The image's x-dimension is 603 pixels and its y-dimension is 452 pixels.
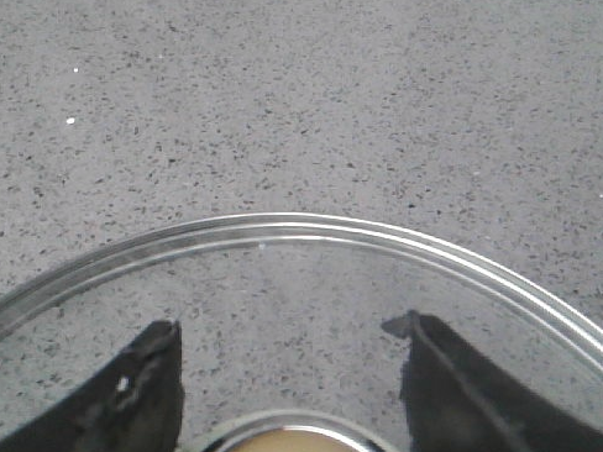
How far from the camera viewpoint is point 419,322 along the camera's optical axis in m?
0.108

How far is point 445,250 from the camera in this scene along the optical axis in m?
0.229

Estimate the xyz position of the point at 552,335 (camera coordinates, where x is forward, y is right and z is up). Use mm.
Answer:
(207, 84, -36)

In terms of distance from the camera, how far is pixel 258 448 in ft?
0.320

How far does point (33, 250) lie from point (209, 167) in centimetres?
7.6

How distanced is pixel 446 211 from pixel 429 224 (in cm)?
1.1

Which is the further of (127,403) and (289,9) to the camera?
(289,9)

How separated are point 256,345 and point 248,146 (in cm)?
10.2

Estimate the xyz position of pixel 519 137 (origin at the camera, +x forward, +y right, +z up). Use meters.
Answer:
(0.280, 0.099, 0.040)

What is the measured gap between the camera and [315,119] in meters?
0.282

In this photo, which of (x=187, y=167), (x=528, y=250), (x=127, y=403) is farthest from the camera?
(x=187, y=167)

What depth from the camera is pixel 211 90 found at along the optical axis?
29.4 cm

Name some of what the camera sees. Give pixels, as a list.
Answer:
- glass lid [305, 222]

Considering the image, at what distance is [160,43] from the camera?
1.052ft

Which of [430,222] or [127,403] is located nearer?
[127,403]

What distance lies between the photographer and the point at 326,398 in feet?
0.609

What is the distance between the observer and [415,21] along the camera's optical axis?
34.7 cm

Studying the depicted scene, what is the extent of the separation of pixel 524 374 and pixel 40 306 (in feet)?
0.522
